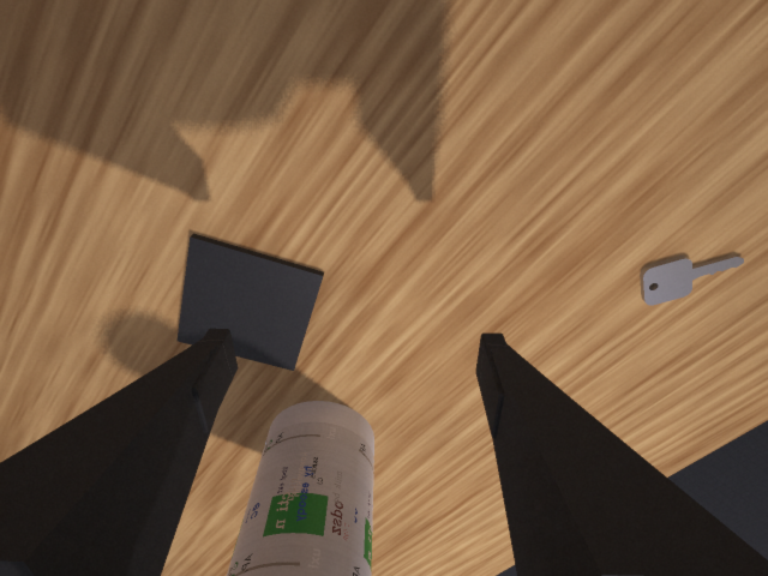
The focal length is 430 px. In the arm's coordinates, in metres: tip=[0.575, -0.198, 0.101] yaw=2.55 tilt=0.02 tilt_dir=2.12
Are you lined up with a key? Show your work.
Key: at (678, 276)
Where the gripper would land: (364, 256)
Offset right in the picture: about 0.140 m
Offset up in the picture: about -0.007 m
Picture right, in the arm's axes = (cos(yaw), sin(yaw)) = (cos(2.55), sin(2.55)) = (-0.830, 0.558)
Picture up, in the arm's axes = (-sin(yaw), cos(yaw)) = (-0.558, -0.830)
Move = offset right * picture right + offset up * picture up = 0.140 * (-0.830, 0.558) + (-0.007) * (-0.558, -0.830) = (-0.112, 0.084) m
New position = tip + move = (0.575, -0.198) + (-0.112, 0.084) = (0.463, -0.114) m
Distance to move = sqrt((-0.112)^2 + 0.084^2) = 0.140 m
Lined up (within 0.02 m)? 0.140 >= 0.02, so no
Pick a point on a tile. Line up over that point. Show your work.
Tile: at (247, 300)
Where the gripper would land: (364, 256)
Offset right in the picture: about -0.055 m
Offset up in the picture: about -0.021 m
Picture right, in the arm's axes = (cos(yaw), sin(yaw)) = (cos(2.55), sin(2.55)) = (-0.830, 0.558)
Picture up, in the arm's axes = (-sin(yaw), cos(yaw)) = (-0.558, -0.830)
Move = offset right * picture right + offset up * picture up = -0.055 * (-0.830, 0.558) + (-0.021) * (-0.558, -0.830) = (0.057, -0.013) m
New position = tip + move = (0.575, -0.198) + (0.057, -0.013) = (0.632, -0.211) m
Distance to move = sqrt(0.057^2 + (-0.013)^2) = 0.058 m
Lined up already (within 0.02 m)? 0.058 >= 0.02, so no
